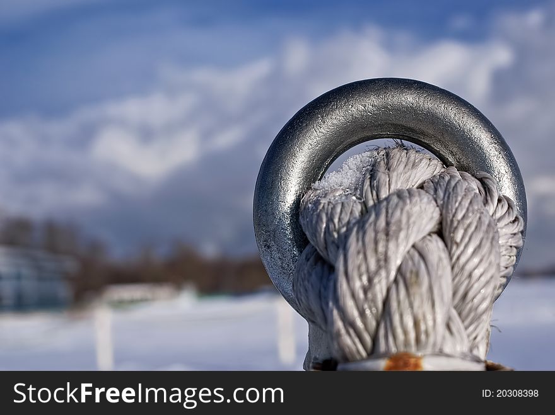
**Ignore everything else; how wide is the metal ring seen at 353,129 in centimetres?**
9.6

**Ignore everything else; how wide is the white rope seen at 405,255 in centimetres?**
7.3

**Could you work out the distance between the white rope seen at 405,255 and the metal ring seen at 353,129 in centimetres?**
9.3

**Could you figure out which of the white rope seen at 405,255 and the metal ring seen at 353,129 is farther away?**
metal ring

